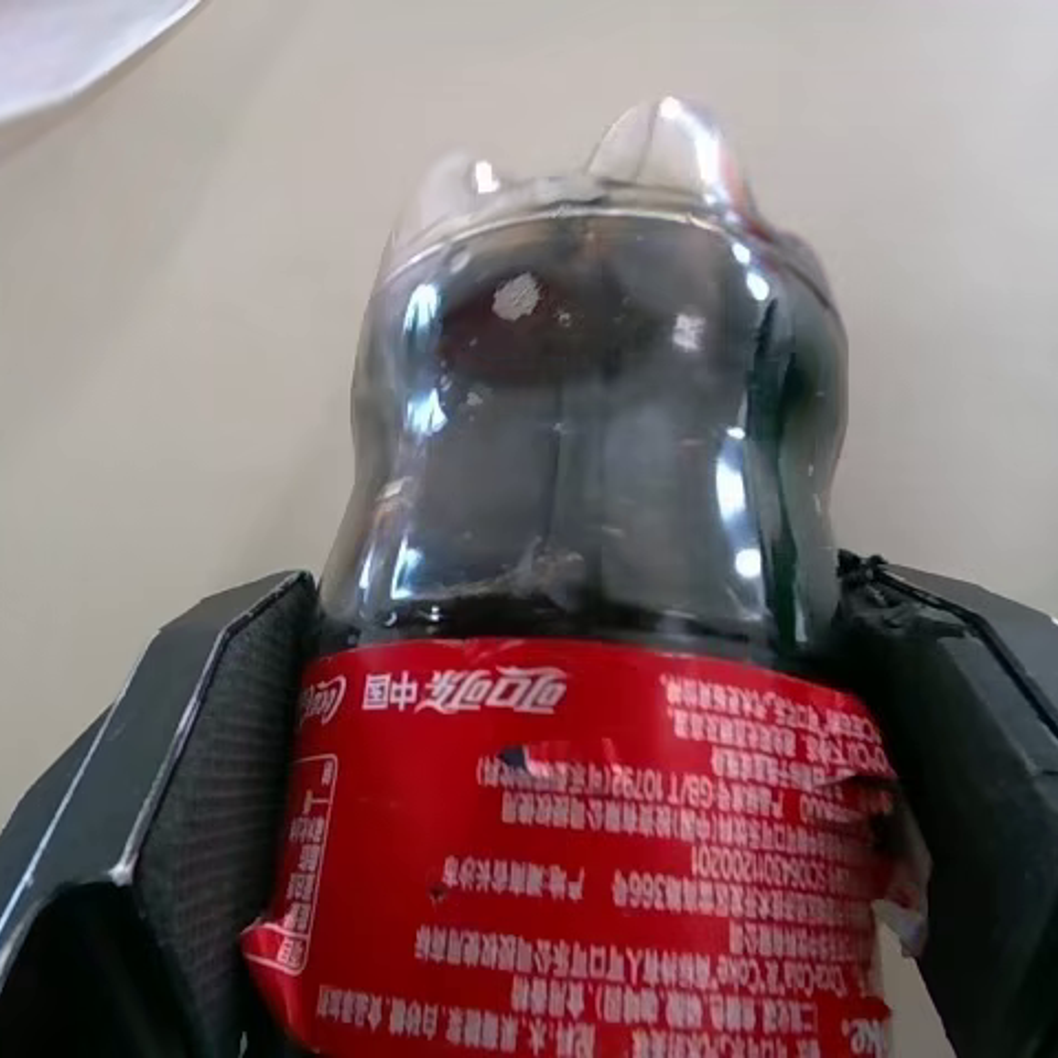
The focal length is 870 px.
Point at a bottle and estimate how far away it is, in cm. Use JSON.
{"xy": [580, 743], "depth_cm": 6.7}
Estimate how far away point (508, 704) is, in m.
0.069
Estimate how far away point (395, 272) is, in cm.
10.3
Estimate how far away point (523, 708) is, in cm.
6.8
